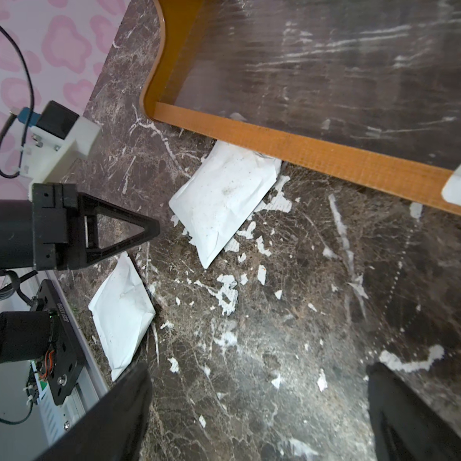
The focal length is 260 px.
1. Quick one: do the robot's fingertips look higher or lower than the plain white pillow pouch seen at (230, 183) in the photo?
lower
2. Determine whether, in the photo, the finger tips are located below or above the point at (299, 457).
above
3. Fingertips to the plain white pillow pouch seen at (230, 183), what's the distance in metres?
0.192 m
